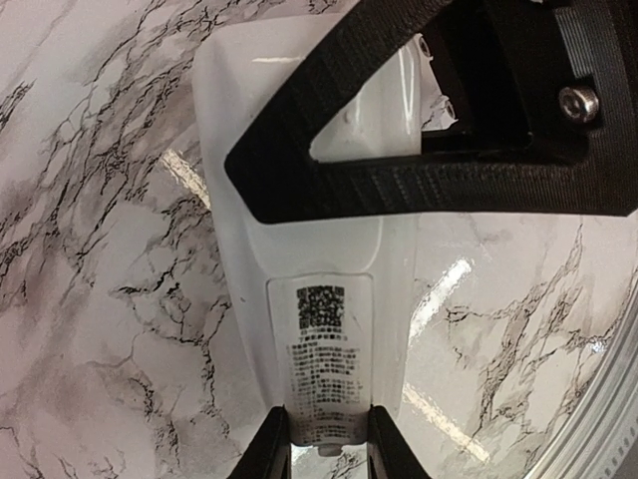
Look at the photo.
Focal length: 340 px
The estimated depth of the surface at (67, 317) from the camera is 12 cm.
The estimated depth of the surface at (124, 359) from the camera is 13 cm.
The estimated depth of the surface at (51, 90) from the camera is 13 cm.
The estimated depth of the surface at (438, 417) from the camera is 15 cm.
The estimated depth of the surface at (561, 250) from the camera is 17 cm.
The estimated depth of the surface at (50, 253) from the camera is 12 cm.
